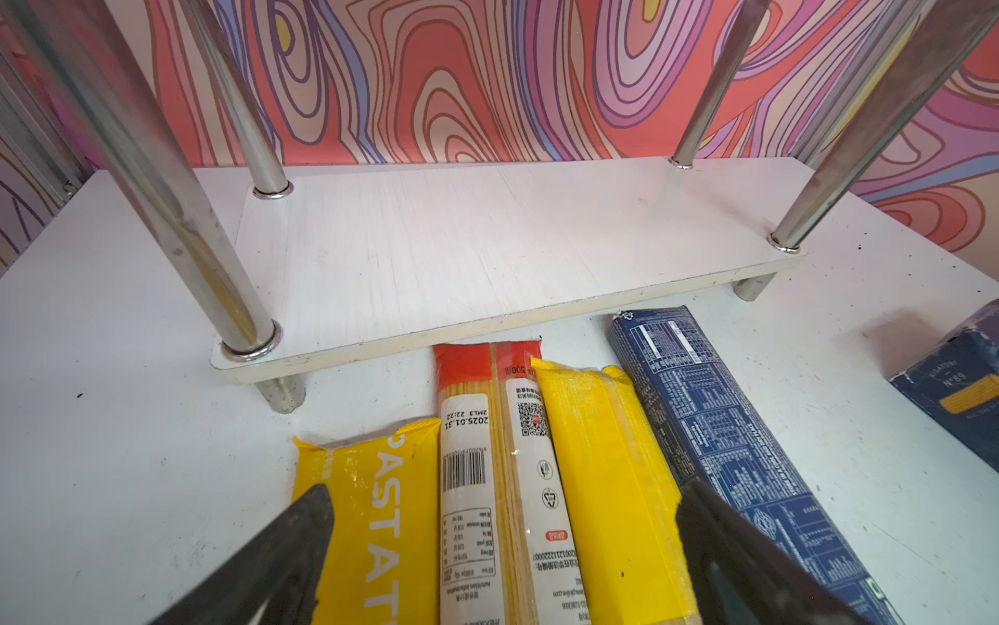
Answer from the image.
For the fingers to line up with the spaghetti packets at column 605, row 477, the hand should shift 6.5 cm right.
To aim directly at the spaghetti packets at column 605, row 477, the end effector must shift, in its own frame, down.
